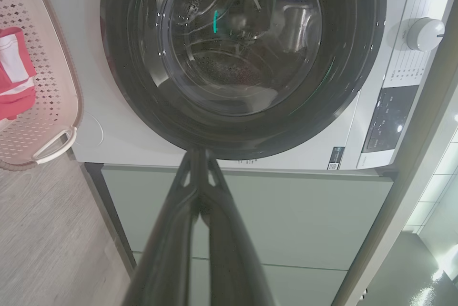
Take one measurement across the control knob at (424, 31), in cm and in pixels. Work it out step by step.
Physical size: about 5.6 cm
Edge pixels: (421, 50), (427, 17)
Size in pixels = sqrt((427 - 421)^2 + (50 - 17)^2) = 34 px
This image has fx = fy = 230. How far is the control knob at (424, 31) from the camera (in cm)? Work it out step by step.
Depth = focal length * physical size / size in pixels = 230 * 5.6 / 34 = 37.9 cm
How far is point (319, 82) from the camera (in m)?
0.451
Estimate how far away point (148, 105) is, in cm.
50.7
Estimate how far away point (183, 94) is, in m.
0.536
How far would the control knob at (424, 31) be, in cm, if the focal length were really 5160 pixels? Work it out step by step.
Depth = focal length * physical size / size in pixels = 5160 * 5.6 / 34 = 849.9 cm
